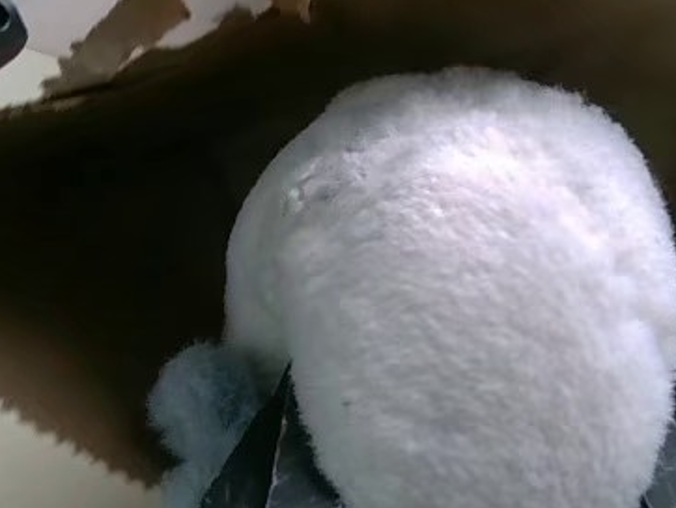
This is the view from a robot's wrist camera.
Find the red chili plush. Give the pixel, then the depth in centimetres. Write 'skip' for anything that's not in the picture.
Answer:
skip
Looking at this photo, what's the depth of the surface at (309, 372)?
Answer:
6.5 cm.
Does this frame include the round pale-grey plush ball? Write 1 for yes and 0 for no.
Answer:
1
